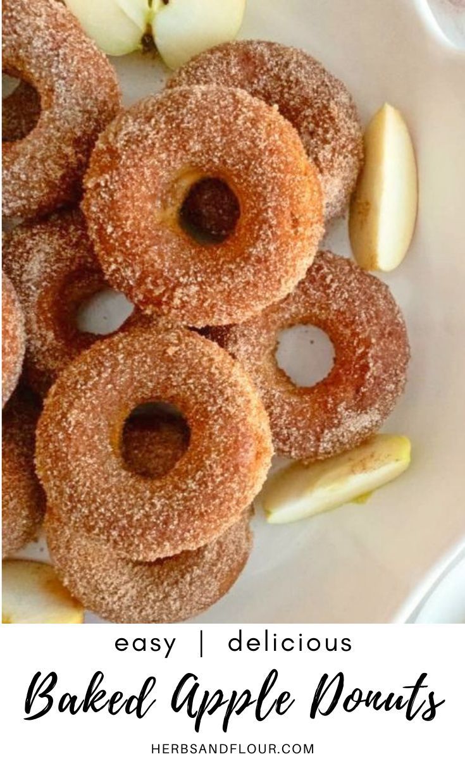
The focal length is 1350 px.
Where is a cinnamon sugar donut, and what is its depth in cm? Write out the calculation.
Pixel: (162, 186)
Edge pixels: (128, 109), (276, 298)
Size in pixels = sqrt((276 - 128)^2 + (298 - 109)^2) = 240 px
True size: about 8.0 cm
Depth = focal length * true size / size in pixels = 1350 * 8.0 / 240 = 45.0 cm
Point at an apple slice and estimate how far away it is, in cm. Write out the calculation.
Pixel: (385, 194)
Edge pixels: (378, 270), (391, 106)
Size in pixels = sqrt((391 - 378)^2 + (270 - 106)^2) = 165 px
True size: about 6.0 cm
Depth = focal length * true size / size in pixels = 1350 * 6.0 / 165 = 49.1 cm
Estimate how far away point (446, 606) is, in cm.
47.7
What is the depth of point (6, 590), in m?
0.483
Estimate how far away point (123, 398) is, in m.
0.459
